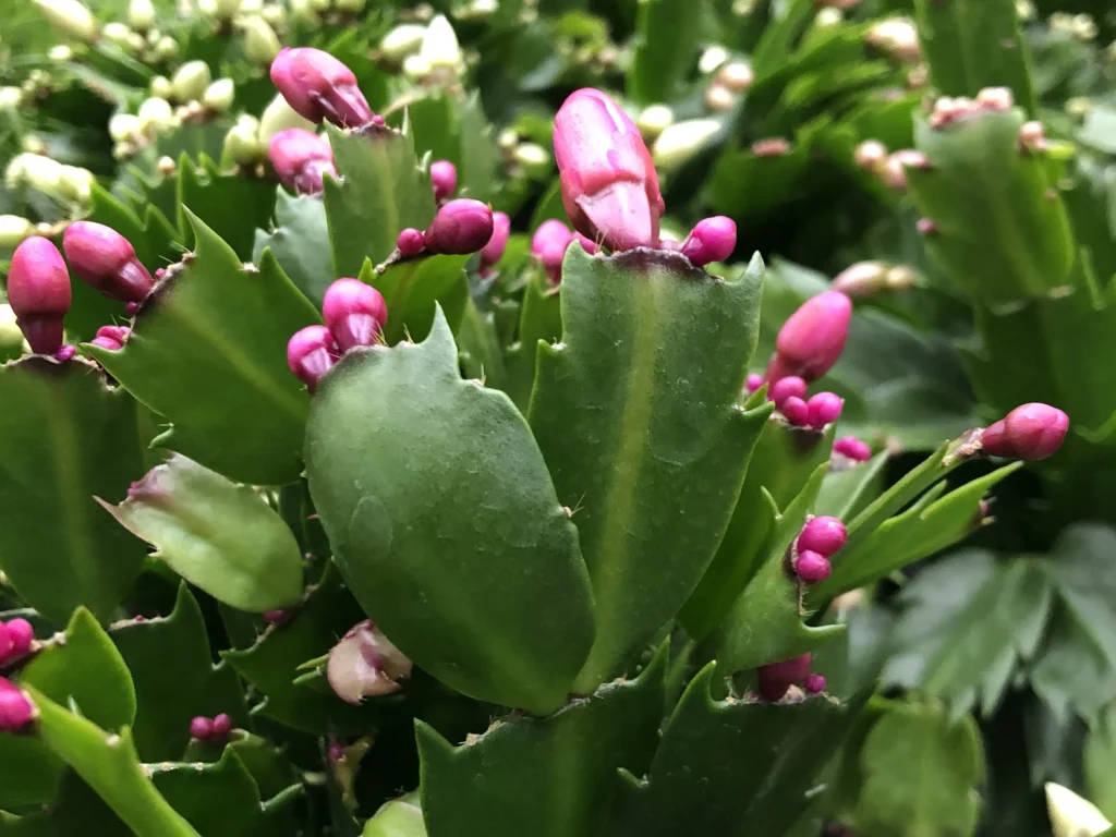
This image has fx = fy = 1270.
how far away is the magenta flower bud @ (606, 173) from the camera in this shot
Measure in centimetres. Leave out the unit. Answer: 11.2
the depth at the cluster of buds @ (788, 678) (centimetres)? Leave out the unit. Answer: 12.3
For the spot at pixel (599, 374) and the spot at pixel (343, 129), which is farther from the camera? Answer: spot at pixel (343, 129)
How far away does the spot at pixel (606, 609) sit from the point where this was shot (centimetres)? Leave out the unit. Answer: 11.3
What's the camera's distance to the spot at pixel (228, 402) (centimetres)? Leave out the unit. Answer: 12.1
